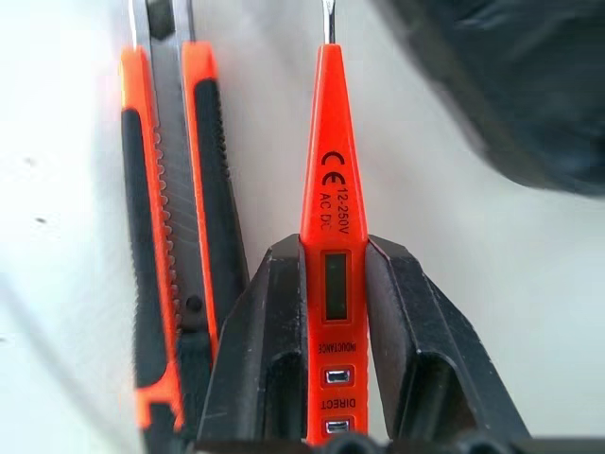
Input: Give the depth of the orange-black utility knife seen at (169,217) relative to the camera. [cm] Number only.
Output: 10.8
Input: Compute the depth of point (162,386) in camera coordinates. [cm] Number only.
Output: 10.8
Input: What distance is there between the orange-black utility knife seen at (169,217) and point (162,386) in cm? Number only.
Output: 4.9
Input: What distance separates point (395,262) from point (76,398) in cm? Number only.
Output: 11.0
